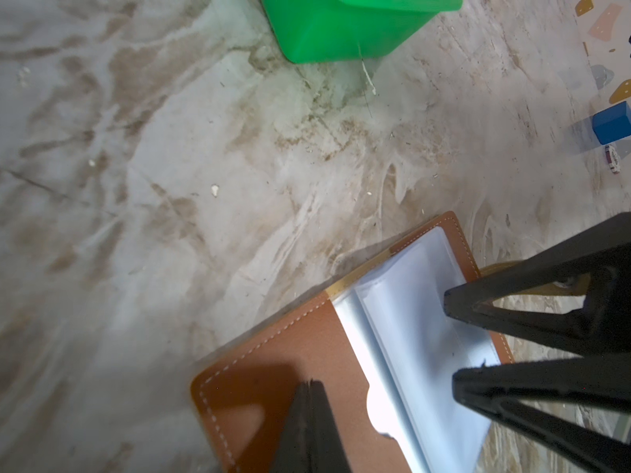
Question: Tell me how far into the scene the surface at (325, 109) sits, measured from the camera. Use centimetres. Roughly is fine. Write numbers in words.
Answer: thirteen centimetres

Question: Could you estimate how far the surface at (242, 141) is from the camera, in centimetres? Roughly is fine. Write numbers in words.
Answer: eleven centimetres

Question: Is it the surface at (411, 93) or the surface at (4, 408) that's farther from the camera?
Answer: the surface at (411, 93)

Question: Estimate the distance between the camera and the surface at (131, 457). Use centimetres. Roughly is fine. Write numbers in words.
Answer: seven centimetres

Question: Is the camera more than 14 centimetres away from the surface at (249, 135)? (Y/N)
Answer: N

Question: What distance separates the surface at (269, 196) from the camera, in centimetres? Roughly is fine. Write numbers in words.
Answer: eleven centimetres

